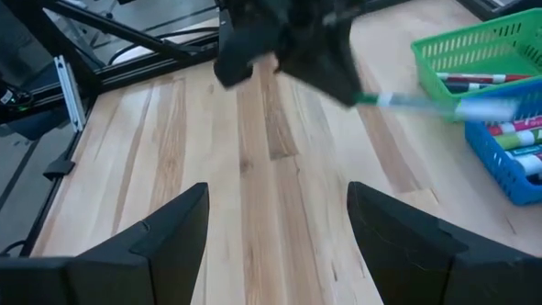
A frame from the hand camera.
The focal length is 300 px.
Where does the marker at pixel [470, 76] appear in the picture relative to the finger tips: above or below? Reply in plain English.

In the picture, the marker at pixel [470, 76] is above the finger tips.

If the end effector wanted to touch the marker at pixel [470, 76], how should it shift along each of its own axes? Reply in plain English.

Head 27.2 cm to the right, 0.0 cm up and 28.9 cm forward.

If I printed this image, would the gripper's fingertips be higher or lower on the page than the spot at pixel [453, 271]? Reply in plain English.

In the image, the gripper's fingertips appear higher than the spot at pixel [453, 271].

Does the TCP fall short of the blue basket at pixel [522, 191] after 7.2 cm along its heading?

Yes.

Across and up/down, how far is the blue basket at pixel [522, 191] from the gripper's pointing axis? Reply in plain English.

To line the gripper up with the blue basket at pixel [522, 191] in its own frame, it should move 22.3 cm to the right and 7.3 cm down.

